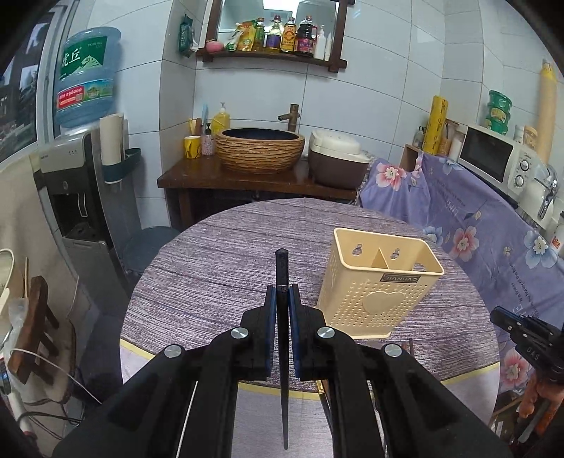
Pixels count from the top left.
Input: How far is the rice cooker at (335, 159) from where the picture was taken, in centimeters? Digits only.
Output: 70.4
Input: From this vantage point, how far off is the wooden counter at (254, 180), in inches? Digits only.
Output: 30.2
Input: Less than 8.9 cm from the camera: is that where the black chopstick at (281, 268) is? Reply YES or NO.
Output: NO.
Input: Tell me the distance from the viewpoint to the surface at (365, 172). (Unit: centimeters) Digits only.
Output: 77.9
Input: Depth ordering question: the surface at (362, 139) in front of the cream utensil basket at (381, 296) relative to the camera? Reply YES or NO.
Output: NO.
